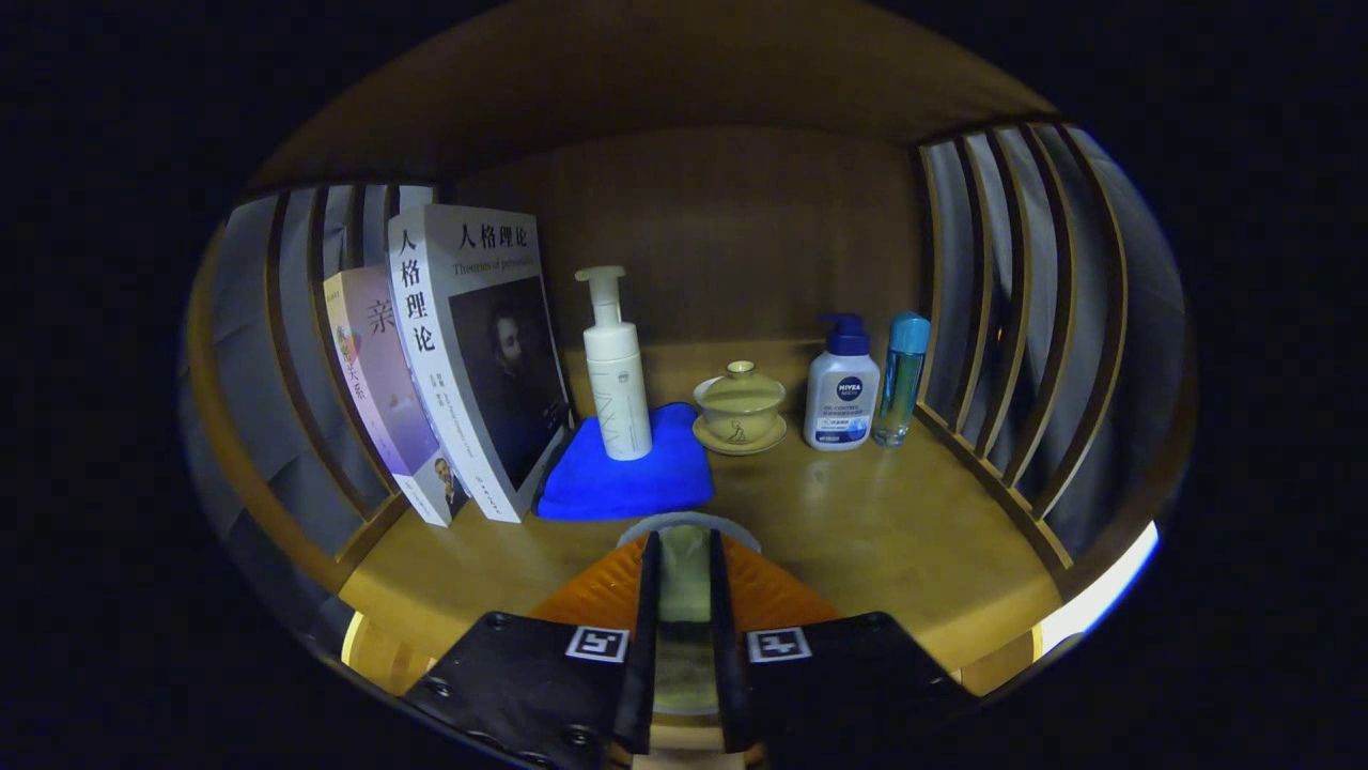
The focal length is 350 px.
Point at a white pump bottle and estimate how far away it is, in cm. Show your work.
Pixel: (610, 338)
Opposite edges: (588, 366), (640, 359)
Size in pixels = sqrt((640 - 588)^2 + (366 - 359)^2) = 52 px
Actual size: about 4.1 cm
Depth = focal length * actual size / size in pixels = 350 * 4.1 / 52 = 27.6 cm
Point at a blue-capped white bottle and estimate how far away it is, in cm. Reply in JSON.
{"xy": [842, 372], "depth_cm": 26.5}
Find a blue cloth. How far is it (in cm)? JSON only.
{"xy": [601, 488], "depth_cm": 24.7}
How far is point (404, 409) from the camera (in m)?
0.193
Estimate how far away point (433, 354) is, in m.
0.169
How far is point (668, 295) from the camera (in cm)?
33.0
